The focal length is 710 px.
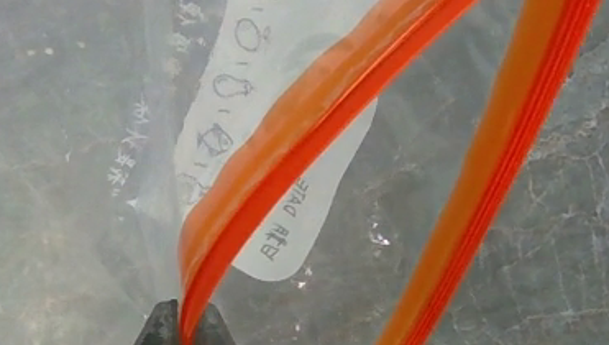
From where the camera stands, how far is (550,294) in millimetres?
305

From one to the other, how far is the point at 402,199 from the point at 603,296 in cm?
9.2

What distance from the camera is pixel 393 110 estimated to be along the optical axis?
0.297 metres

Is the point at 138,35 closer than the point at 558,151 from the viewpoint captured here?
Yes

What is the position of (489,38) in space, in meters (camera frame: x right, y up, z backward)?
(0.072, 0.052, -0.301)

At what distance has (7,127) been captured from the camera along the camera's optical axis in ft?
0.894

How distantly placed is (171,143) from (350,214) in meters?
0.078

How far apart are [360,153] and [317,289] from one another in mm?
58

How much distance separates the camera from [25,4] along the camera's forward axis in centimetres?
27.6

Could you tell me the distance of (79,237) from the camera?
0.275 m

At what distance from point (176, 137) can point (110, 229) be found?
4.6cm

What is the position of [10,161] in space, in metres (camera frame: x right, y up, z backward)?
(-0.118, 0.005, -0.272)

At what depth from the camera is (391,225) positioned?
0.296m

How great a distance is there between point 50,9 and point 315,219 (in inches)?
5.35

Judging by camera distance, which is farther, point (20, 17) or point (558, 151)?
point (558, 151)

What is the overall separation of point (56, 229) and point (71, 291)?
26 mm

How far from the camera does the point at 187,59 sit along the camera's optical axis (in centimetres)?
28.7

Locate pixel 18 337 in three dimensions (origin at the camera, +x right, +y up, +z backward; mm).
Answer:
(-115, -66, -269)

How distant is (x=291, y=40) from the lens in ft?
0.972

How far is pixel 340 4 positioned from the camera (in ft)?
0.987
